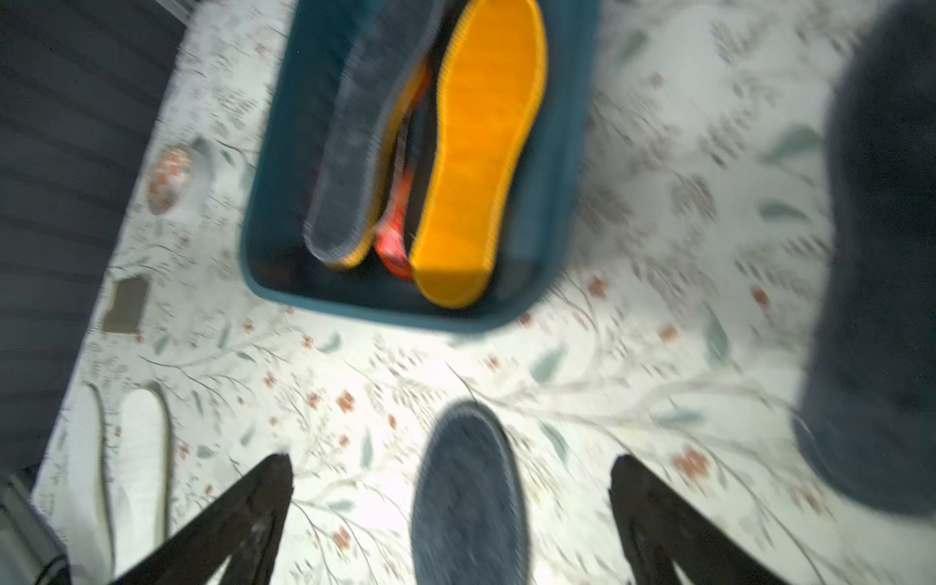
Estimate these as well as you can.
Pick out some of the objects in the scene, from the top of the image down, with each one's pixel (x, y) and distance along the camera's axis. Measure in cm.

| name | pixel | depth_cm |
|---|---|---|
| dark gray insole | [389, 48] | 27.0 |
| orange insole | [491, 83] | 23.9 |
| orange insole | [403, 104] | 26.1 |
| dark gray insole | [423, 141] | 25.1 |
| small round container | [179, 186] | 41.4 |
| white insole | [141, 468] | 35.1 |
| dark gray insole | [469, 525] | 21.6 |
| white insole | [89, 550] | 36.6 |

